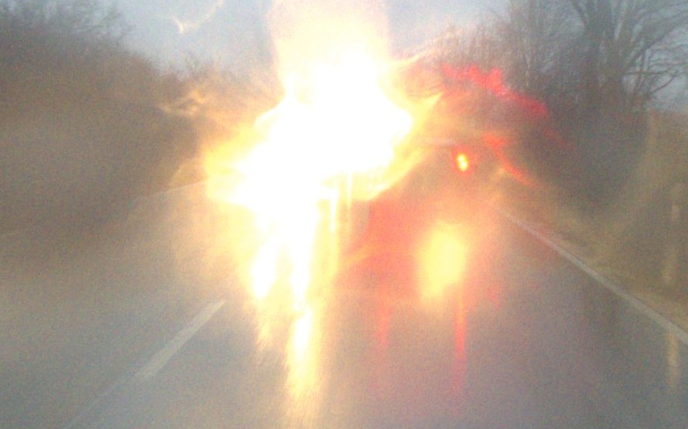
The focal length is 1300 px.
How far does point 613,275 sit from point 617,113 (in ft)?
53.0

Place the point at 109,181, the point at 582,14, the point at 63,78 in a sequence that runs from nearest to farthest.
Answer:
1. the point at 582,14
2. the point at 109,181
3. the point at 63,78

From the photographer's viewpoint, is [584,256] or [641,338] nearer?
[641,338]

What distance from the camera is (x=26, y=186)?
105 feet

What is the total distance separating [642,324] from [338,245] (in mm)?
5831

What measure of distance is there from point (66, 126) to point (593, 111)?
52.5 ft

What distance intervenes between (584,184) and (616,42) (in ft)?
11.0

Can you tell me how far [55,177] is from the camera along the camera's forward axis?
35218 mm

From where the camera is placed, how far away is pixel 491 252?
18388mm

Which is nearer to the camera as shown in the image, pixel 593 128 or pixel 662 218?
pixel 662 218

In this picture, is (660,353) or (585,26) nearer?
(660,353)

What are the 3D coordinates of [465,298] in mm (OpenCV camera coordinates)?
(1725, 1132, 18428)

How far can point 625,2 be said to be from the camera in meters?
29.9

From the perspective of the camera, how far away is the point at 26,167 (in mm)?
34317

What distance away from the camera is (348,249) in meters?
18.4

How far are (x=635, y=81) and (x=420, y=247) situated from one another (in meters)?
13.0

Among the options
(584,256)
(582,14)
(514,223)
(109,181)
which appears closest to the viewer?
(584,256)

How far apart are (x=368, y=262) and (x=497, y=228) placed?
1.89 m

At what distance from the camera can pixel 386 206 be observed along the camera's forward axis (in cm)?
1849

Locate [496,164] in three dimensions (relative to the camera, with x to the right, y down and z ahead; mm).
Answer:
(2170, -678, 18392)

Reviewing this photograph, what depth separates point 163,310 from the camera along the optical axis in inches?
443

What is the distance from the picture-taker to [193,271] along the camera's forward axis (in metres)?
14.2

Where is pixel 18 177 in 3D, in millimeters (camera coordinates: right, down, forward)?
(-7796, -882, 31746)
